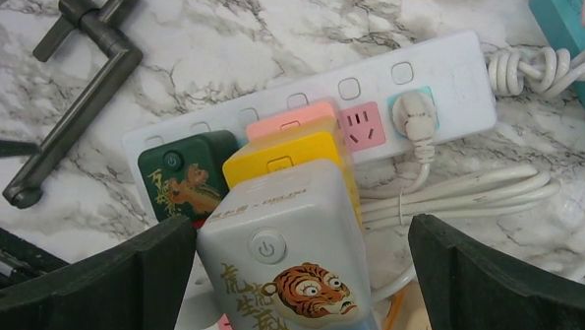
- Between the pink outlet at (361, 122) and the teal power strip at (555, 3), which would min() with key set to pixel x return, the teal power strip at (555, 3) or the pink outlet? Format: JSON
- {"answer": "the pink outlet"}
- If every pixel's x is replaced by image width minus x, does the pink outlet then sit to the right or left of the teal power strip at (555, 3)? Format: JSON
- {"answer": "right"}
- If a banner gradually covered the image from the top down, which of the teal power strip at (555, 3) or the pink outlet would be hidden first? Format: JSON
- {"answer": "the teal power strip"}
